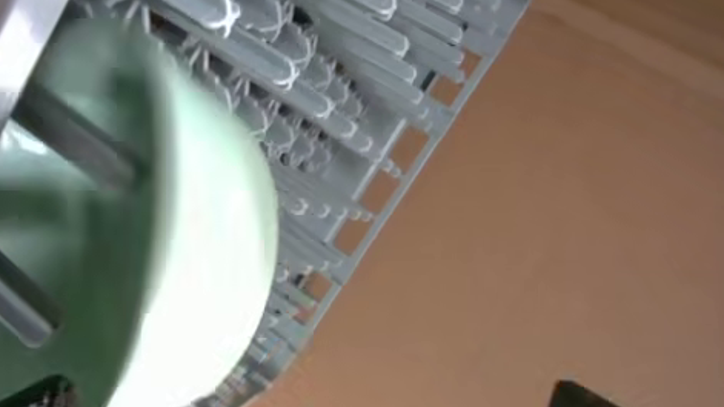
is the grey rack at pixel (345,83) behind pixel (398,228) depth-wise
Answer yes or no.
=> No.
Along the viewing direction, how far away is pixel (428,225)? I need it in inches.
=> 22.7
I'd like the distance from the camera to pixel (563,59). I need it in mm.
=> 600
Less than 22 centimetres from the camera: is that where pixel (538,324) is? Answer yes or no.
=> No.
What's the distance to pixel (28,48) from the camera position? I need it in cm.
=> 7.7
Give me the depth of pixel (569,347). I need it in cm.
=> 55.4
